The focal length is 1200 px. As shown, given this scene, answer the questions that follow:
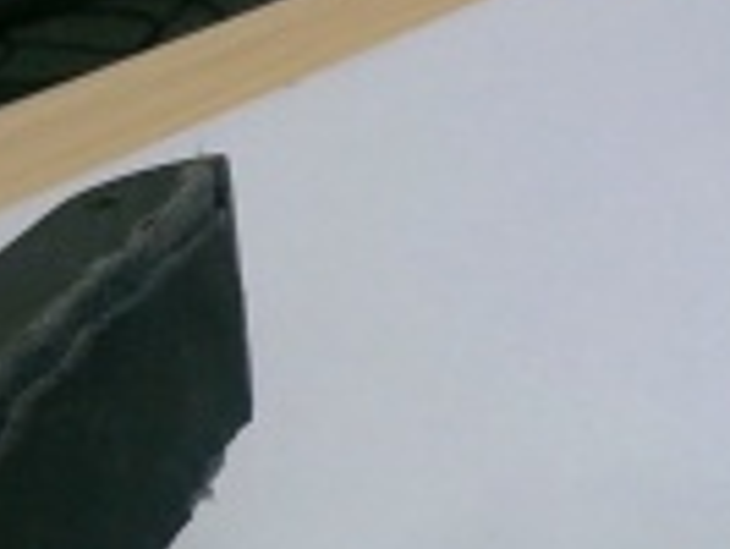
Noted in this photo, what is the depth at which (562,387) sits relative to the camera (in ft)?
1.178

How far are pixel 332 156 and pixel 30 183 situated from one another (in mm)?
118

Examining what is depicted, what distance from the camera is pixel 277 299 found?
1.322 ft

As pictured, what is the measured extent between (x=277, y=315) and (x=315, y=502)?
0.075m

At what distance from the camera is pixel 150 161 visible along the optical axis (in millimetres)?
469

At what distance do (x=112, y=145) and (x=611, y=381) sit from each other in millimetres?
245

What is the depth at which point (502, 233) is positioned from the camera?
0.415 metres

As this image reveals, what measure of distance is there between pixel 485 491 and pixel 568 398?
40 mm

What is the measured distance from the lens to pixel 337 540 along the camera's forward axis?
0.331 metres

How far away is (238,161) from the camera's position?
46.1 cm

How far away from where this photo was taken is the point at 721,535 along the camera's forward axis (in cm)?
31.3

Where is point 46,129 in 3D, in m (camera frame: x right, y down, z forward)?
(-0.125, -0.061, 0.524)

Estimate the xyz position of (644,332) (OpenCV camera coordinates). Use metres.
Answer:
(0.088, 0.019, 0.371)

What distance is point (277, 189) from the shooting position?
445 millimetres

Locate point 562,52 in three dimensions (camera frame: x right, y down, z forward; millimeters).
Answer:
(83, -94, 497)

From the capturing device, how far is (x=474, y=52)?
502mm

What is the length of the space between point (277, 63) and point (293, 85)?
6.3cm
